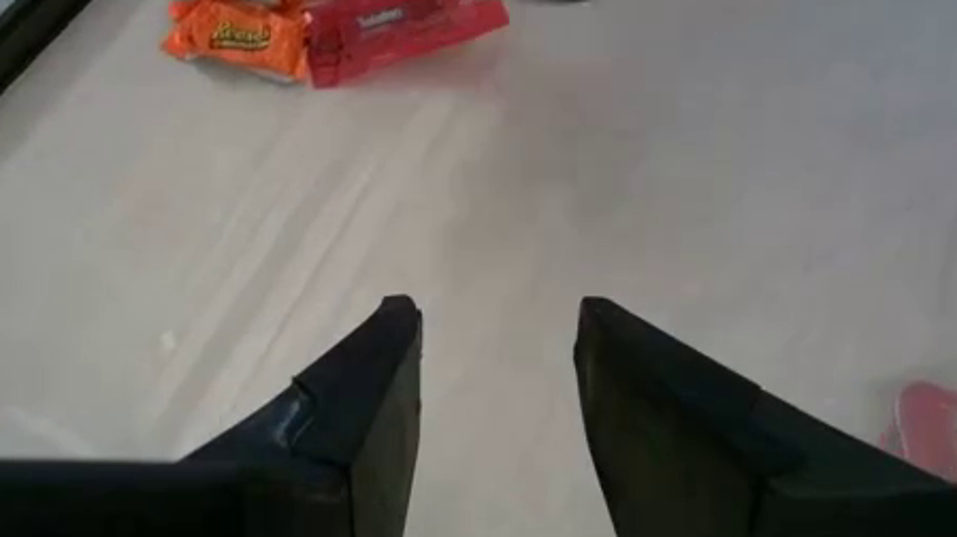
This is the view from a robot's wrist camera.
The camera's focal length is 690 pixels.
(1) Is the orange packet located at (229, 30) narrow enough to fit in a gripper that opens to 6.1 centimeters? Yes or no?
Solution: Yes.
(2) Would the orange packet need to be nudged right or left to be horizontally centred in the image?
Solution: Right.
